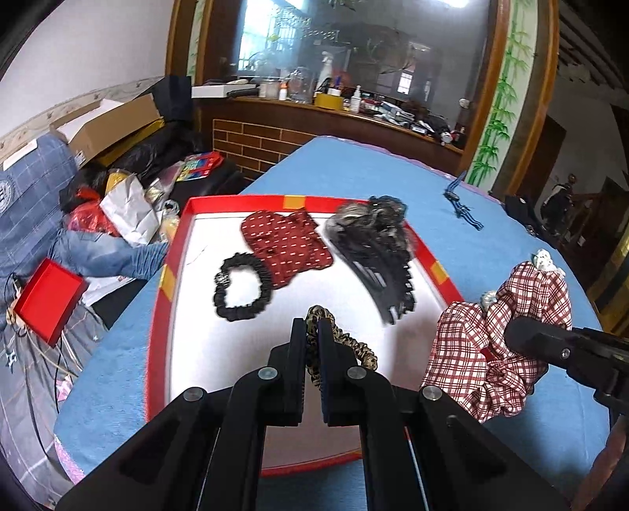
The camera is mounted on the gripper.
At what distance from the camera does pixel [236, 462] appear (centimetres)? Around 4.1 cm.
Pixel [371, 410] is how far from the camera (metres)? It's 0.060 m away.
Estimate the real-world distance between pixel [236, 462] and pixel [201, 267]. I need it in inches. Straight line: 7.6 in.
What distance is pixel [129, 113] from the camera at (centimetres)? Its depth is about 55.3 cm.
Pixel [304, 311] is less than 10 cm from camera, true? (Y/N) N
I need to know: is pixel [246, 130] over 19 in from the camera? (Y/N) Y
